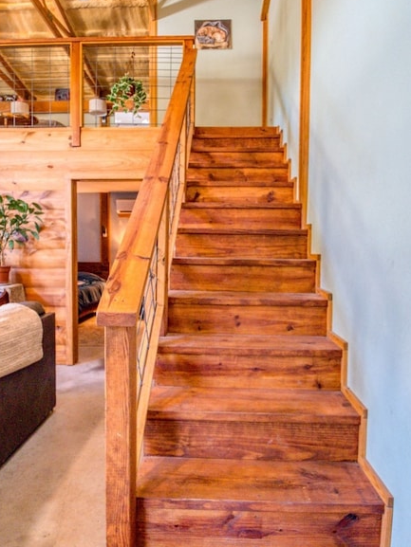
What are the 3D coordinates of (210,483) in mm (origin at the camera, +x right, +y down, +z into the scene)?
(17, 754, 1480)

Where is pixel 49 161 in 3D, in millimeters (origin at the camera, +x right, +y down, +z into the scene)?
(-1540, -1114, 3886)

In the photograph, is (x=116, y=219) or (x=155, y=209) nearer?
(x=155, y=209)

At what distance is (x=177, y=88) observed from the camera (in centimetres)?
237

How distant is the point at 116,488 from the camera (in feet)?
4.06

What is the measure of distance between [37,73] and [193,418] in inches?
313

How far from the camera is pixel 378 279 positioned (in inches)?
57.4

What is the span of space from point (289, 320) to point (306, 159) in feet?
3.82

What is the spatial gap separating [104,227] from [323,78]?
697 centimetres

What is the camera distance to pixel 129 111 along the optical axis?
4.61m

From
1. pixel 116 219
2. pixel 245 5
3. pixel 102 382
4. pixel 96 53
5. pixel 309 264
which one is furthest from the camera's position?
pixel 116 219

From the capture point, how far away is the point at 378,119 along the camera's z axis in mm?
1438

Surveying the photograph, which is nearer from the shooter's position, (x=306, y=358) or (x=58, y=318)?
(x=306, y=358)

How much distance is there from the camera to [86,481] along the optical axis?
2.17m

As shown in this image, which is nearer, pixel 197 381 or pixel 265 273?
pixel 197 381

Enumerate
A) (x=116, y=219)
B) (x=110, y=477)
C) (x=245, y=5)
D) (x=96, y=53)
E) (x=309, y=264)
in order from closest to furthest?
(x=110, y=477)
(x=309, y=264)
(x=245, y=5)
(x=96, y=53)
(x=116, y=219)

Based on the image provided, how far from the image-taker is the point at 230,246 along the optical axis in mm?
2559

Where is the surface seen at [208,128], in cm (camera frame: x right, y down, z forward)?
(3, -145, 391)

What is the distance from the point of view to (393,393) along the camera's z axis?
135 cm

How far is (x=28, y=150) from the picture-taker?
3.89 metres

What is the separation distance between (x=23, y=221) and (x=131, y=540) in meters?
3.31

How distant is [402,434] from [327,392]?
58cm

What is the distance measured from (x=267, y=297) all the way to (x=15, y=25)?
6.30 meters
